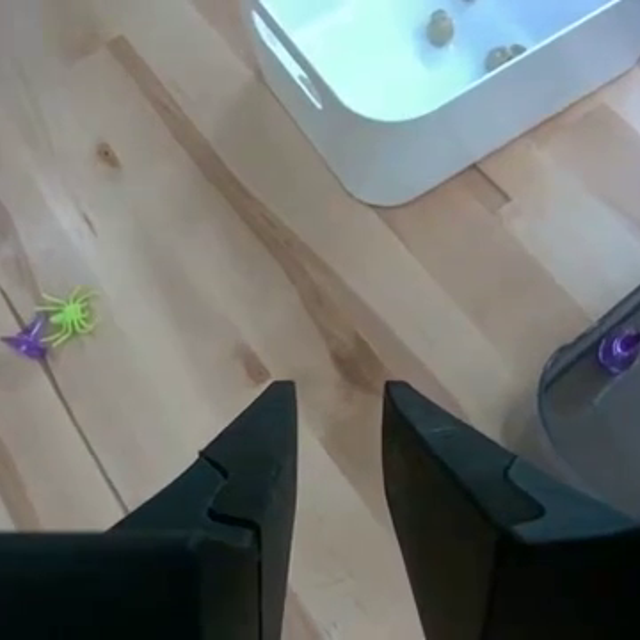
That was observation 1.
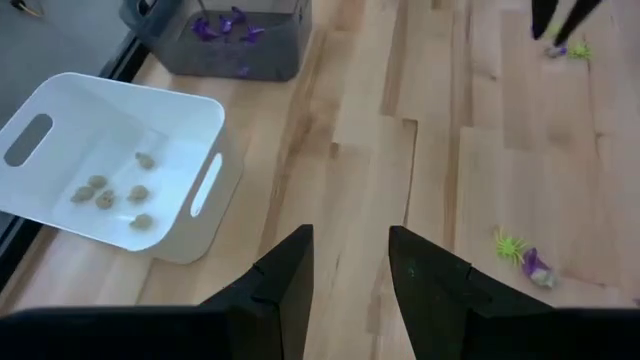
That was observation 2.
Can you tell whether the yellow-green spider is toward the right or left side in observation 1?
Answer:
left
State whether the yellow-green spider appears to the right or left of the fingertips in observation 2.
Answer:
right
